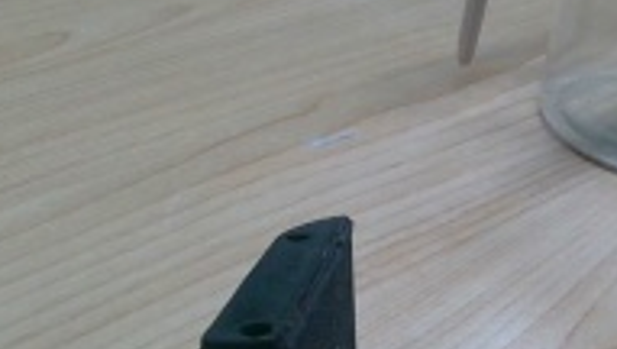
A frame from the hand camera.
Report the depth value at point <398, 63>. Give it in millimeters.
Point <398, 63> sits about 278 millimeters away.
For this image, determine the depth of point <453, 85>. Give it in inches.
It's about 10.4 inches away.
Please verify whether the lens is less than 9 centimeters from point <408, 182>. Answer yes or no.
No.
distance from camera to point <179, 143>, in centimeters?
I'd estimate 23.3 centimeters.
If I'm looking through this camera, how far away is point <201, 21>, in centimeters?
The depth is 30.3 centimeters.
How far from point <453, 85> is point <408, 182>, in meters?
~0.065 meters
